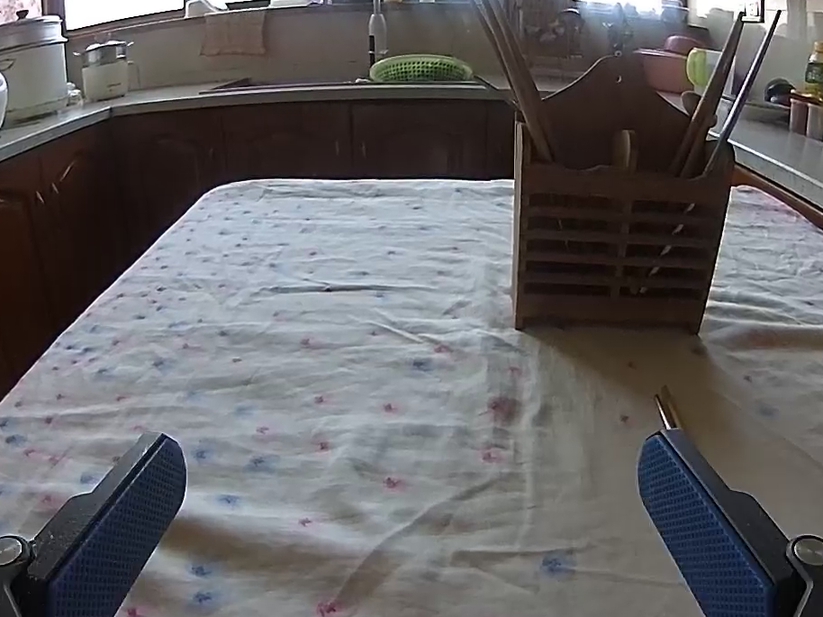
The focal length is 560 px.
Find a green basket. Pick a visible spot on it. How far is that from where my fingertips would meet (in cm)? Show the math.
Where the fingertips would meet: at (405, 420), depth ≈ 13.1 cm
Green basket: at (411, 68), depth ≈ 144.4 cm
Ahead = object depth - fingertip depth = 144.4 - 13.1 = 131.3 cm
Right of the fingertips ≈ 1.4 cm
Down from the fingertips ≈ -59.9 cm
Total distance = sqrt(ahead^2 + right^2 + down^2) = sqrt(131.3^2 + 1.4^2 + (-59.9)^2) = 144.3 cm
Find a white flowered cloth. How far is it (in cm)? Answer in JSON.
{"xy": [411, 616], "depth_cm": 17.9}
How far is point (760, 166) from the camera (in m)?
0.720
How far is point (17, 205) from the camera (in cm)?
101.1
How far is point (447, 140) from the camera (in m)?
1.413
